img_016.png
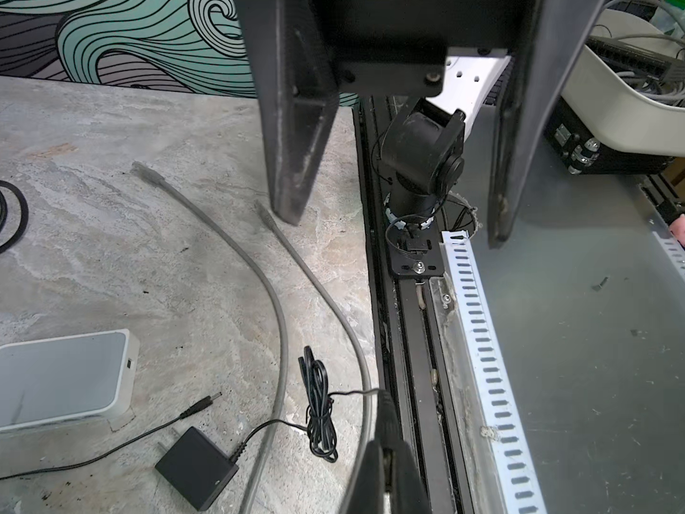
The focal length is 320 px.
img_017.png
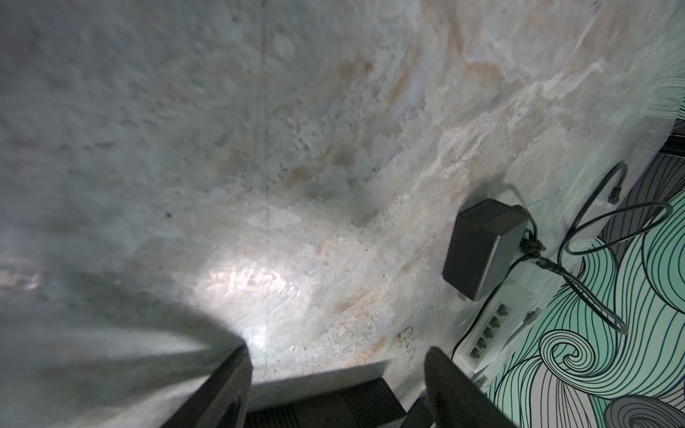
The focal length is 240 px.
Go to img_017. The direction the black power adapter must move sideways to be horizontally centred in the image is left.
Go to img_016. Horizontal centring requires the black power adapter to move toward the right.
